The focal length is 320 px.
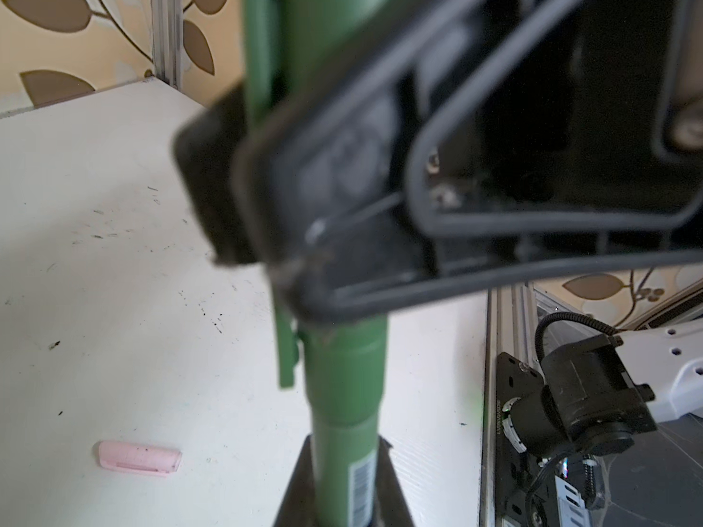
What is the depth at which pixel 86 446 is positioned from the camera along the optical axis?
237 millimetres

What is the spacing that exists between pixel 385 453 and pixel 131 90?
67.7 cm

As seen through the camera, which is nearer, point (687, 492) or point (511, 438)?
point (511, 438)

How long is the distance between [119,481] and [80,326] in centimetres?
13.6

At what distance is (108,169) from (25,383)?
0.271 metres

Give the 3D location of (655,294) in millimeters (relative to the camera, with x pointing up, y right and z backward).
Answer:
(-51, 530, -565)

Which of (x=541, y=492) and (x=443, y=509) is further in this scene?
(x=541, y=492)

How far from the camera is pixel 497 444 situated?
0.368m

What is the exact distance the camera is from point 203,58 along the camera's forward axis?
0.616 metres

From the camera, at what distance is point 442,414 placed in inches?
14.63

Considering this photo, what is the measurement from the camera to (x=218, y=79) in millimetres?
628

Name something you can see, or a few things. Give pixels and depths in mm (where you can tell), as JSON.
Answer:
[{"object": "green cap", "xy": [343, 372]}, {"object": "pink cap", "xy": [141, 459], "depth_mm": 240}]

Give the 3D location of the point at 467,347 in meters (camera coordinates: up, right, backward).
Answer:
(-0.112, 0.164, -0.454)

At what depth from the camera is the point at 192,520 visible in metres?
0.234

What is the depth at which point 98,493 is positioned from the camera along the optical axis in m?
0.223

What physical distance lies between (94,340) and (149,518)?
150 millimetres

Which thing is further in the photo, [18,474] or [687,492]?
[687,492]

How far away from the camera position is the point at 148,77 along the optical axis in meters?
0.610
